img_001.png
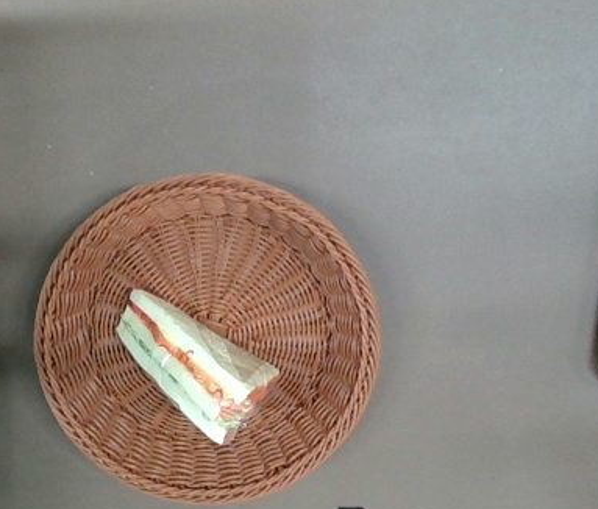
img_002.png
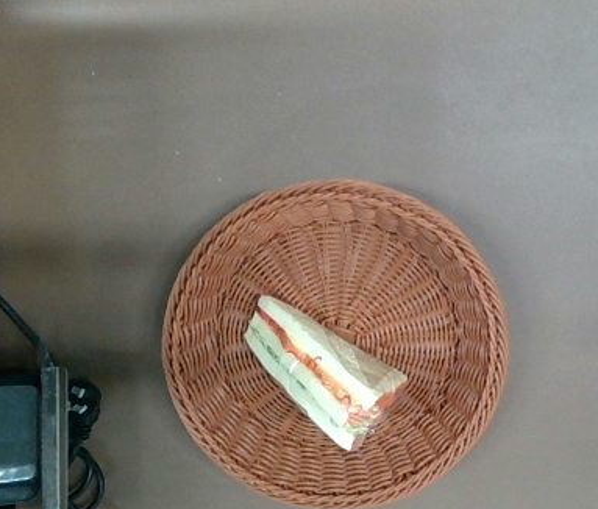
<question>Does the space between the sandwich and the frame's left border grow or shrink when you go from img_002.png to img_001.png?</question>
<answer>shrink</answer>
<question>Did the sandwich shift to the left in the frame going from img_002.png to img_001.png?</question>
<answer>yes</answer>
